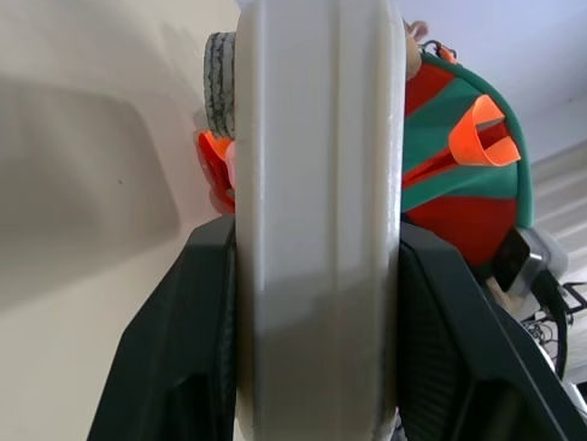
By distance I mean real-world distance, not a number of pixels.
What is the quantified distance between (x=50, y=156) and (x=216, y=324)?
0.574ft

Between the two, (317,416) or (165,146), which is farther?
(165,146)

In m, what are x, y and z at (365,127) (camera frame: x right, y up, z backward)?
(0.011, 0.015, -0.075)

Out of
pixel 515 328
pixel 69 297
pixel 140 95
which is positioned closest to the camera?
pixel 515 328

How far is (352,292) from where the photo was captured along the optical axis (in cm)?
7.6

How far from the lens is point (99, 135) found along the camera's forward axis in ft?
0.786

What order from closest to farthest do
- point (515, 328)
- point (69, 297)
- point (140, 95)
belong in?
point (515, 328) → point (69, 297) → point (140, 95)

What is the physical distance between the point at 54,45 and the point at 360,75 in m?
0.218

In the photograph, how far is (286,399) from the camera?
7.9 centimetres

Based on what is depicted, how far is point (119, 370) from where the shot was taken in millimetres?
63

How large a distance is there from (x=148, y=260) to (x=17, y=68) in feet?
0.361

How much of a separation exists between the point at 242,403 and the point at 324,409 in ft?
0.046

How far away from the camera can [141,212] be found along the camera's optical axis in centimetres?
25.0

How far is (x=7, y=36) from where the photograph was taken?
203 millimetres

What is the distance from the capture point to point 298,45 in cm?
7.6

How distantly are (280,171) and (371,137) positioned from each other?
0.016 m

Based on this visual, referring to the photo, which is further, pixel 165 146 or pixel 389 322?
pixel 165 146

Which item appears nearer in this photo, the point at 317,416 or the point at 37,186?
the point at 317,416

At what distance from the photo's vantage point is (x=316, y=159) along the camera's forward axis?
0.076 metres

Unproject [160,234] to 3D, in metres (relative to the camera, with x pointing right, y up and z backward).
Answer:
(-0.074, -0.008, -0.258)

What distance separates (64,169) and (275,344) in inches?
6.70

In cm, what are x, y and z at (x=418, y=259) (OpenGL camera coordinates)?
(1.9, -0.6, -7.4)

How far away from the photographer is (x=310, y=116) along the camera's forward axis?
3.00 inches
